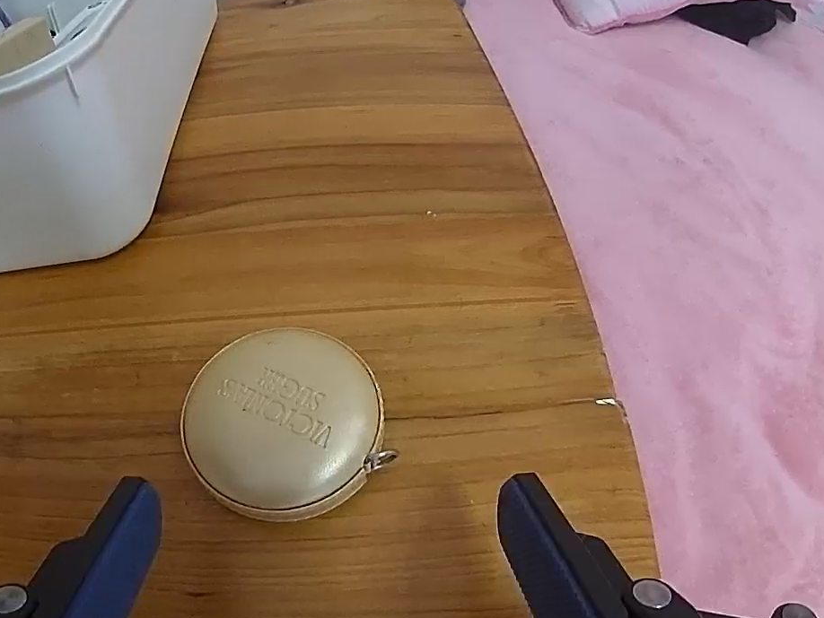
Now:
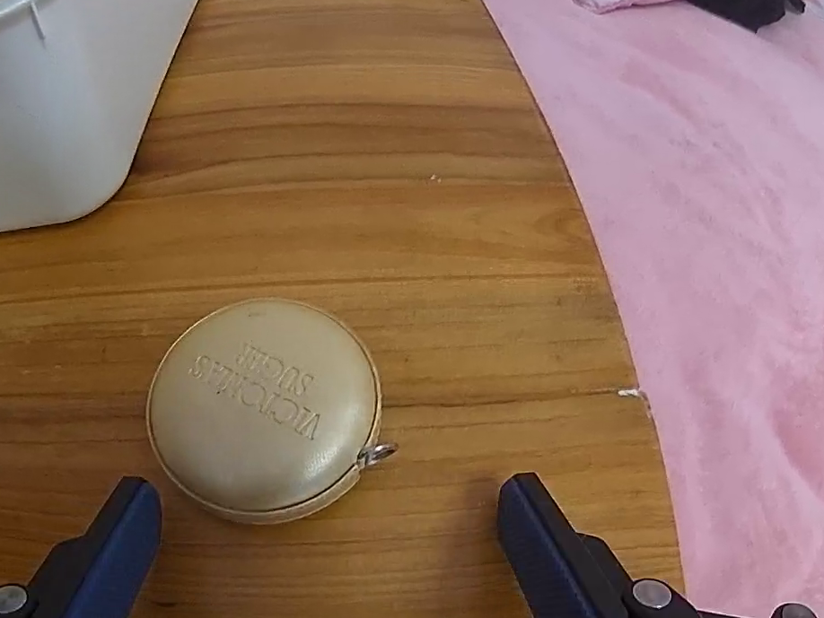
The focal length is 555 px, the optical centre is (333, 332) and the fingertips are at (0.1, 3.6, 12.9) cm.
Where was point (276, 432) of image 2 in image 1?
[294, 443]
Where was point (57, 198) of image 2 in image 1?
[86, 238]
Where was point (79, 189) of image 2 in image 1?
[106, 230]
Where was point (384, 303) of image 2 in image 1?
[385, 329]
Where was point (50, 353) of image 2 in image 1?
[88, 378]
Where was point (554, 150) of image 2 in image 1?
[540, 182]
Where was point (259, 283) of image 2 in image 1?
[274, 314]
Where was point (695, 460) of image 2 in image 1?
[685, 465]
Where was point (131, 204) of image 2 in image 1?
[153, 242]
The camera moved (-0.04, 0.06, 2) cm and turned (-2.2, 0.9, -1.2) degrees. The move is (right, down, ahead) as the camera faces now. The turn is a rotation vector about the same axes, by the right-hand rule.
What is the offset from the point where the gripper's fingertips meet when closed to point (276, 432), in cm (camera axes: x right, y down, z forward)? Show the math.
Match in image 1: (294, 443)
Lens distortion: small
With the camera's turn undone = (294, 443) rotated by (2.2, -0.9, 1.2) degrees = (283, 420)
Shift in y = 420 - 432 = -12 px
Pixels from centre = 420 - 332 = 88 px
Depth = (focal length * move down - pixels from centre * move ahead) / shift = (555 * 0.06 - 88 * 2) / (-12) = (33.3 - 176) / (-12) = -142.7 / (-12) = 11.9 cm
Right of the camera = (x - centre x) * depth / focal length = (276 - 333) * 11.9 / 555 = -1.2 cm
Down from the camera = (y - centre y) * depth / focal length = (432 - 332) * 11.9 / 555 = 2.1 cm
Offset = (right, down, depth) - fingertips = (-1.2, 2.1, 11.9) - (0.1, 3.6, 12.9) = (-1.3, -1.5, -1.0) cm
Between the fingers? maybe
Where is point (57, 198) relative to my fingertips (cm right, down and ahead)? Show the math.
Match in image 1: (86, 238)
Lens distortion: too large to triangulate
Depth by eye: about 15.6 cm
Right of the camera: about -8.7 cm
Down from the camera: about -4.3 cm
Offset = (right, down, depth) - fingertips = (-8.7, -4.3, 15.6) - (0.1, 3.6, 12.9) = (-8.8, -7.9, 2.7) cm
Between the fingers? no
